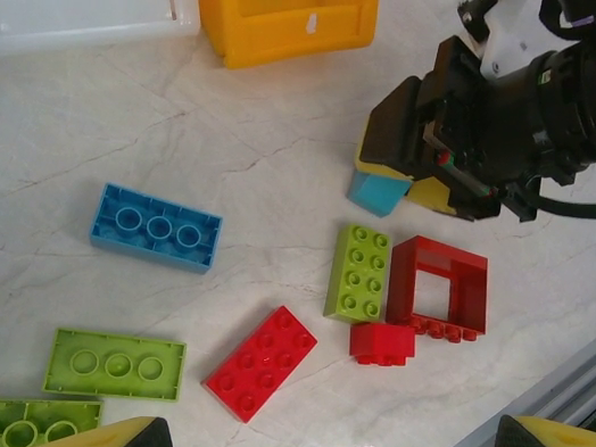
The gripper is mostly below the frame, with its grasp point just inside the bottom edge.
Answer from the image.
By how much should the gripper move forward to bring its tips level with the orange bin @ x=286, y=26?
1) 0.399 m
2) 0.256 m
2
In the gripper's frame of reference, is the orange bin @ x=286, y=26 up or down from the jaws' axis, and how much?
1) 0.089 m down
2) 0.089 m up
2
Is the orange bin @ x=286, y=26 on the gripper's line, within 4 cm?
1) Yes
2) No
2
